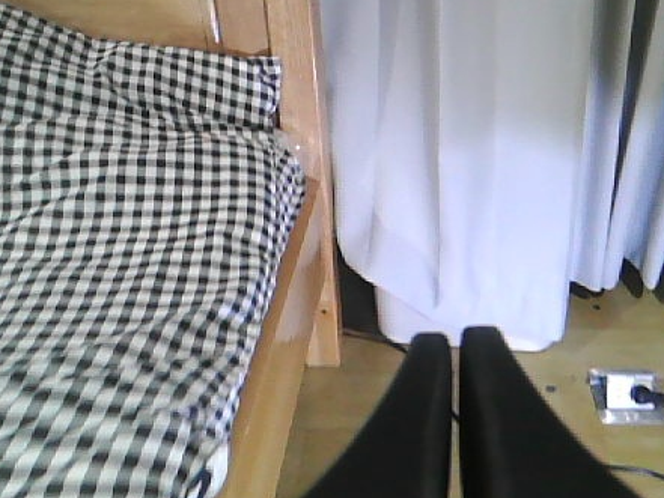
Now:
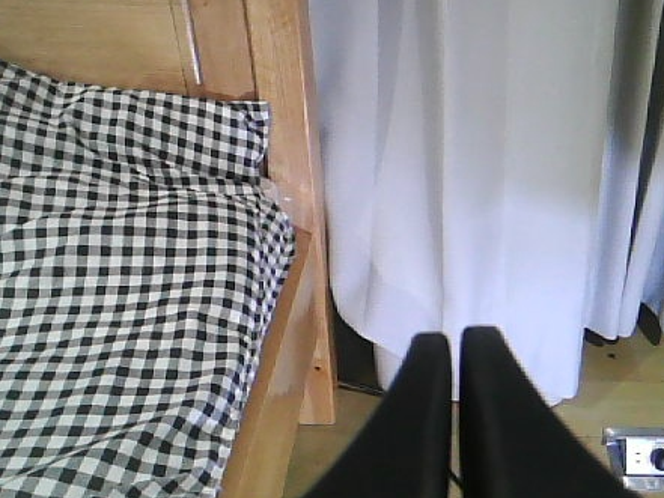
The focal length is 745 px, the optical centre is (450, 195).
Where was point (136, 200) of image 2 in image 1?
[165, 139]
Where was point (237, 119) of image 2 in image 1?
[252, 73]
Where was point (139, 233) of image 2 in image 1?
[169, 167]
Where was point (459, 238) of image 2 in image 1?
[454, 187]
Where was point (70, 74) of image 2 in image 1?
[102, 31]
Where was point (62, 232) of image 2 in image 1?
[102, 164]
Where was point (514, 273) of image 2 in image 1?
[504, 221]
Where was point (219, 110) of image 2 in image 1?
[236, 64]
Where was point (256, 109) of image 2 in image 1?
[270, 63]
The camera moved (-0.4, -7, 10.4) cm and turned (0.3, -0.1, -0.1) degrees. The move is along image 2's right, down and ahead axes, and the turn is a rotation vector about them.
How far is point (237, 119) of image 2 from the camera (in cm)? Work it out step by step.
Same point in image 1: (252, 73)
Lens distortion: small
Corrected for the turn = (252, 73) rotated by (-0.3, 0.1, 0.1) degrees = (254, 77)
Parallax in y = 77 − 119 = -42 px
Pixels from centre = 77 − 195 = -118 px
Depth = (focal length × move down − pixels from centre × move ahead) ÷ parallax = (745 × (-7) − (-118) × 10.4) ÷ (-42) = (-5215 − (-1227.2)) ÷ (-42) = -3987.8 ÷ (-42) = 94.9 cm
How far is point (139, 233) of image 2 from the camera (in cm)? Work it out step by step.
Same point in image 1: (169, 167)
Lens distortion: small
Corrected for the turn = (169, 167) rotated by (-0.3, 0.1, 0.1) degrees = (171, 170)
Parallax in y = 170 − 233 = -63 px
Pixels from centre = 170 − 195 = -25 px
Depth = (focal length × move down − pixels from centre × move ahead) ÷ parallax = (745 × (-7) − (-25) × 10.4) ÷ (-63) = (-5215 − (-260)) ÷ (-63) = -4955 ÷ (-63) = 78.7 cm
